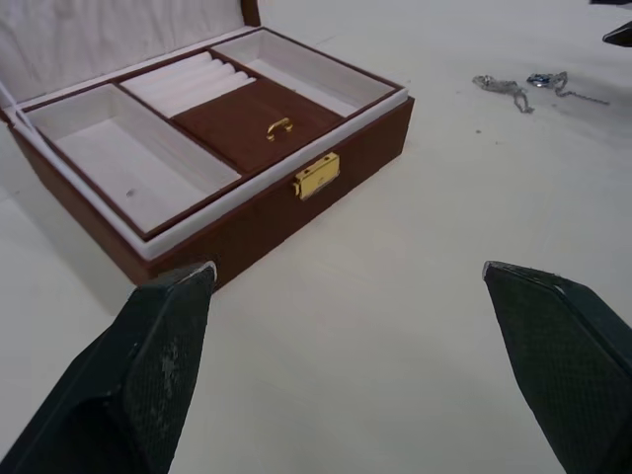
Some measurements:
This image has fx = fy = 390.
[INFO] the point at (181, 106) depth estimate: 263 mm.
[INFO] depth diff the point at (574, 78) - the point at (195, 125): 177 mm.
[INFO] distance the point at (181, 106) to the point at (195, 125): 32 mm.
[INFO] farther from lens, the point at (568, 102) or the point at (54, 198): The point at (568, 102).
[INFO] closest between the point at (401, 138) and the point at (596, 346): The point at (596, 346).
